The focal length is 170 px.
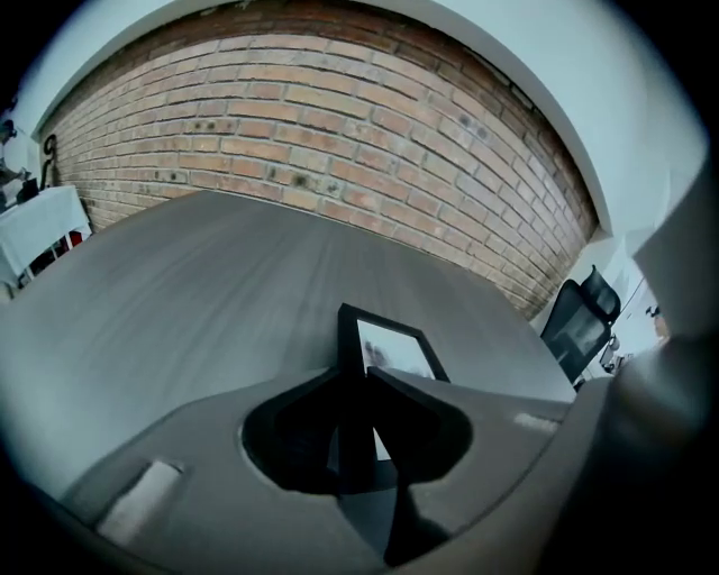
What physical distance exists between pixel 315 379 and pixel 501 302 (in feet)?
2.17

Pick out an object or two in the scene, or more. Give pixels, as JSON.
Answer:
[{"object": "brick wall", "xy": [337, 125]}, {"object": "black office chair", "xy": [579, 326]}]

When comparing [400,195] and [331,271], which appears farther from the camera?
[400,195]

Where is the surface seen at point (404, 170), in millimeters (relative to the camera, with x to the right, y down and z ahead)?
(142, -337, 434)

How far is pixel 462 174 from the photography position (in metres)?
0.43

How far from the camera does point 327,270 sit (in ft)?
0.93

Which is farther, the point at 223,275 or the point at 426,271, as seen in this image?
the point at 426,271

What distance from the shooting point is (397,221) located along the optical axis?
20.65 inches

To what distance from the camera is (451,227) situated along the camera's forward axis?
532 mm

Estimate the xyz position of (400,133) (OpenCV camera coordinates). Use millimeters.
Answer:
(123, -425, 373)

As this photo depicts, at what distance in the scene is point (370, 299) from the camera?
0.26 metres

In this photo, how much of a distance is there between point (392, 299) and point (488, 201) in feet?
1.79

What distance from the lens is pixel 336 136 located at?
0.38 meters

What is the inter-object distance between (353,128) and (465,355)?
583 millimetres

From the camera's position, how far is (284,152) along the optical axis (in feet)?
1.29

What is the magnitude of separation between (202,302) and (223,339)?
5.8cm

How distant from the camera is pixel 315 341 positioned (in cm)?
16.8

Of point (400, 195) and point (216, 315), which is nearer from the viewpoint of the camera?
point (216, 315)
